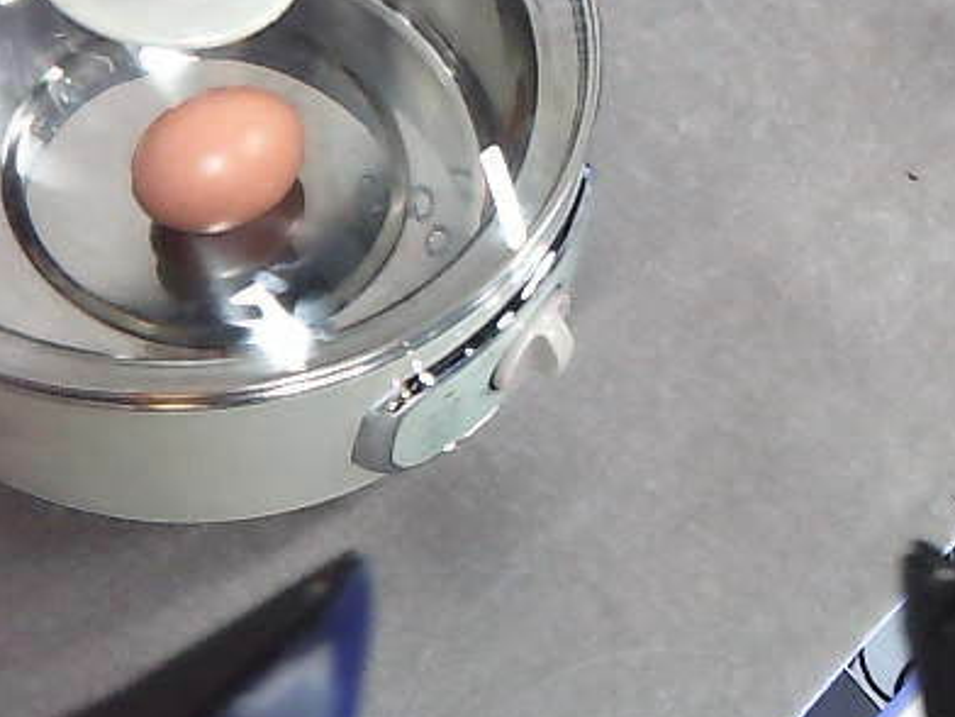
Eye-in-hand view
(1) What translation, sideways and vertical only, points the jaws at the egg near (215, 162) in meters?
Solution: left 0.132, then up 0.008
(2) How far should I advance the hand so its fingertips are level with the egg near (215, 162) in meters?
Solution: 0.235
